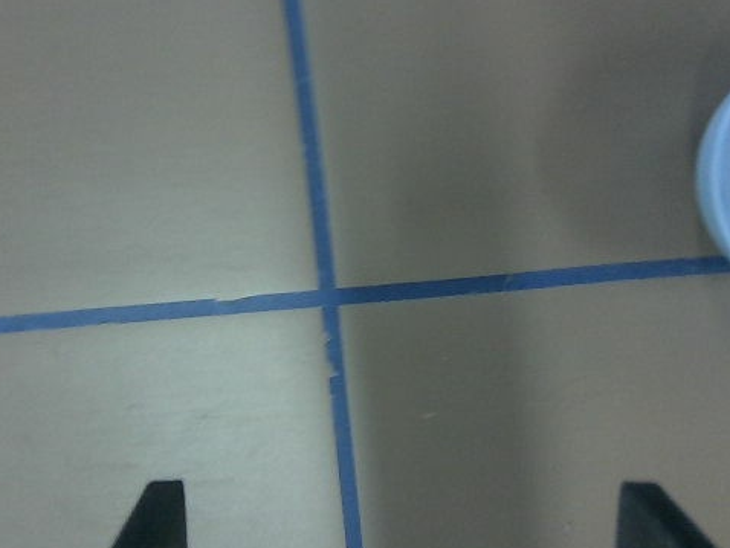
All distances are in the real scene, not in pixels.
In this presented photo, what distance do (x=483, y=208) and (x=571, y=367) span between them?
0.341 ft

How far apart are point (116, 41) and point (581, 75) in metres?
0.251

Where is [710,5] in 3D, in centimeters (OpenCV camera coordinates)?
(18.1, -14.1, 38.1)

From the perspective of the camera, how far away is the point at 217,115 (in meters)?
0.385

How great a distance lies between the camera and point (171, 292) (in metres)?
0.399

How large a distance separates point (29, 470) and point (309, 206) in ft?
0.759

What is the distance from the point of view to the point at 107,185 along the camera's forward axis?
38.9 cm

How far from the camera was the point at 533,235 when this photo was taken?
1.304ft

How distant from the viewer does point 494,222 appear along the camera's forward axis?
1.299 ft

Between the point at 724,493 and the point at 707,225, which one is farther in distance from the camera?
the point at 724,493

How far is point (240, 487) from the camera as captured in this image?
16.45 inches

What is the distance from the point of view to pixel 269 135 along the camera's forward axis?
0.387m

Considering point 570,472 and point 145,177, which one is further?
point 570,472

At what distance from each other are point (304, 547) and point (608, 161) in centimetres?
28.3

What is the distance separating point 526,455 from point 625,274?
118 mm

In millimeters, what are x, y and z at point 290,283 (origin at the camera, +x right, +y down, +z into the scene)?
(-42, 5, 400)

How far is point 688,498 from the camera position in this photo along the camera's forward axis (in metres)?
0.423

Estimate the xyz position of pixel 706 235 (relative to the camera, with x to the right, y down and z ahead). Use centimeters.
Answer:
(18.7, -2.1, 40.0)

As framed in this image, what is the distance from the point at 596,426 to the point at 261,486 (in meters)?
0.197

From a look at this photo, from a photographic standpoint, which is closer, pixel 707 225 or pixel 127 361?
pixel 707 225

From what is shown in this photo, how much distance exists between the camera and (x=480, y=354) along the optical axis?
40.8 cm
